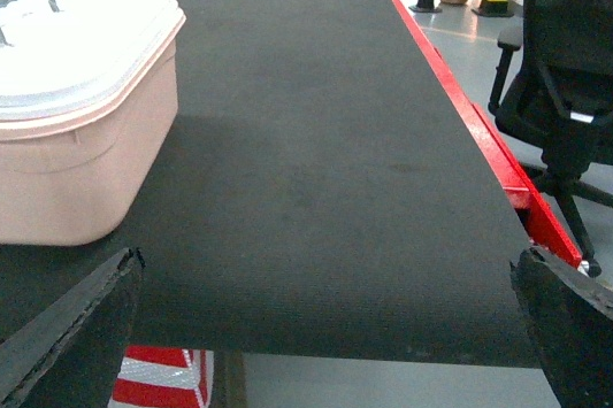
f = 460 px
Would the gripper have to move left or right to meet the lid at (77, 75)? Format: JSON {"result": "left"}
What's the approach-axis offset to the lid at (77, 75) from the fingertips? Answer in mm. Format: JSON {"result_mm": 251}
